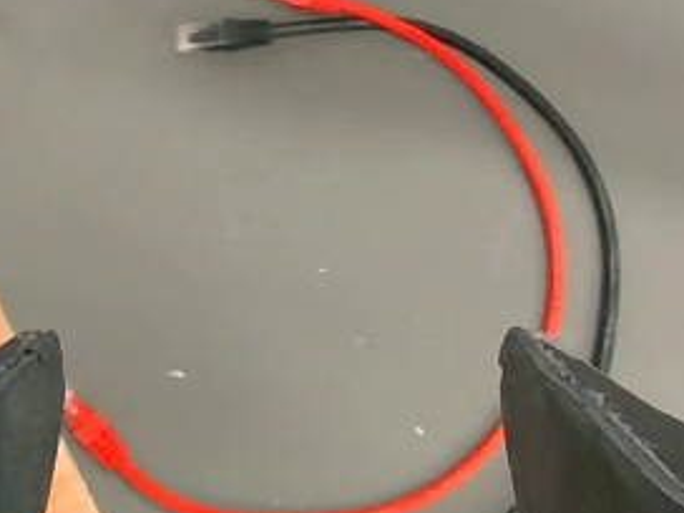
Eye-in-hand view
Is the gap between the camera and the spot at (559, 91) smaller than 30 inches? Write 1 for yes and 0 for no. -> 1
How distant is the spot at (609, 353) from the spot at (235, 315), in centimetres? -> 15.9 centimetres
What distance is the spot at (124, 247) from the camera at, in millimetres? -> 437 millimetres
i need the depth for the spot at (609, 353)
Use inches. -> 16.5 inches
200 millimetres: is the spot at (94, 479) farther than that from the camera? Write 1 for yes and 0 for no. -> 1
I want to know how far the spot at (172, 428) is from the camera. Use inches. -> 16.5 inches
